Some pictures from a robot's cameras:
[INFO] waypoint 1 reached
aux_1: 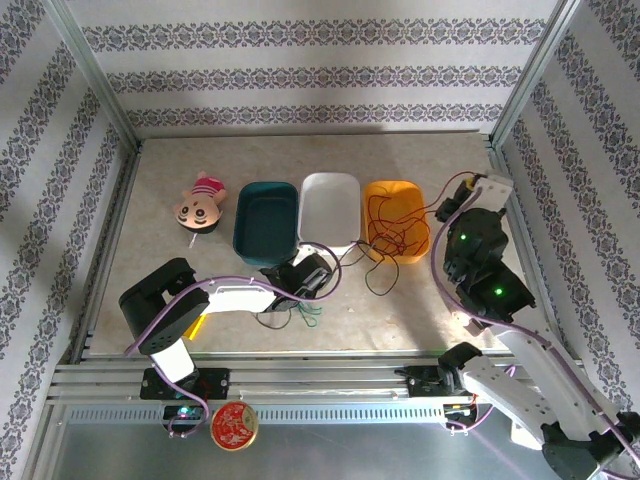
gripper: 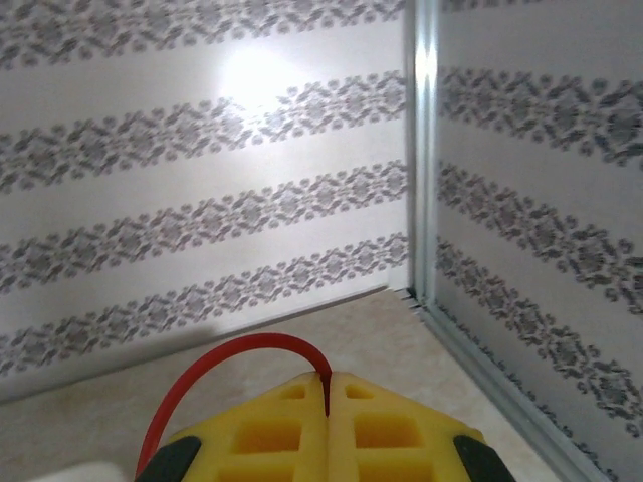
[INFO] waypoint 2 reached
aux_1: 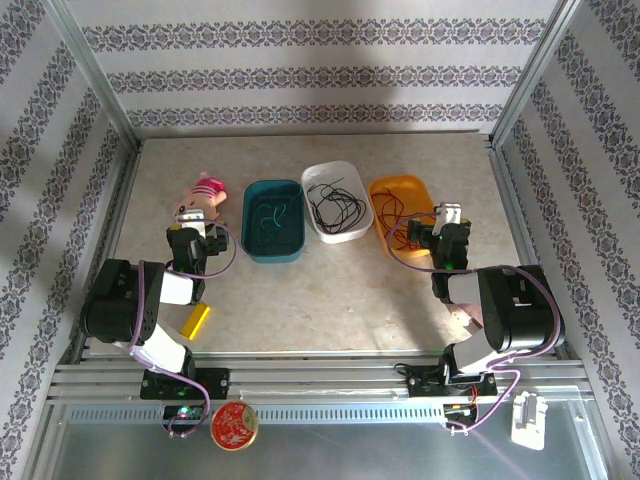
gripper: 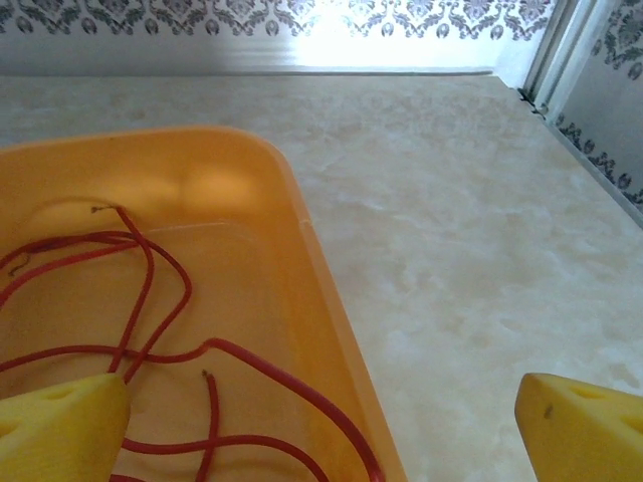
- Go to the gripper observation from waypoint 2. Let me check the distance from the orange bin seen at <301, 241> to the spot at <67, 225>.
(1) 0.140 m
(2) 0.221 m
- 1
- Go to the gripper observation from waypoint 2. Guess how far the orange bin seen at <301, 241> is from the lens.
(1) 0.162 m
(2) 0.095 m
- 1
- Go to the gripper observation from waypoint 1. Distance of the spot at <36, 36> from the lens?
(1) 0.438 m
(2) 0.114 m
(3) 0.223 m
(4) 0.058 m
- 1
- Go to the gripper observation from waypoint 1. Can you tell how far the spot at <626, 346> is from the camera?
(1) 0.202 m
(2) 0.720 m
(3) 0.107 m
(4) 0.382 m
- 4
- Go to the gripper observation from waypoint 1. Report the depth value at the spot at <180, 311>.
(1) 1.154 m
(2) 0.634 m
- 2
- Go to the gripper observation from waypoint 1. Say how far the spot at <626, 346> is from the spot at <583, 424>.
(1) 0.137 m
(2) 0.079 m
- 1
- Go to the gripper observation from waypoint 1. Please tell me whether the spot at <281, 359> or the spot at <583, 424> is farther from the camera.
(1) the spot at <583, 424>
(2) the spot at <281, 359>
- 2
